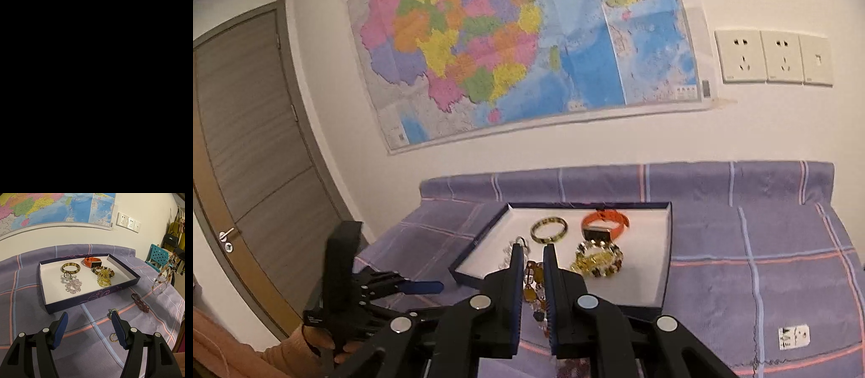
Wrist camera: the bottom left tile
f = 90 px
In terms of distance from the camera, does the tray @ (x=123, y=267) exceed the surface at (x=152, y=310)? Yes.
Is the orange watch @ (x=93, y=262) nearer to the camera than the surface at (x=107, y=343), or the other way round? The surface at (x=107, y=343).
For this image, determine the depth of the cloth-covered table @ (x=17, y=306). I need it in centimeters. 14.2cm.
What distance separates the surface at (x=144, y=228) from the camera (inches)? 20.4in.
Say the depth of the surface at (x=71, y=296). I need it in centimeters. 19.9cm.
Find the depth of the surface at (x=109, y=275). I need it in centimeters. 28.2cm.
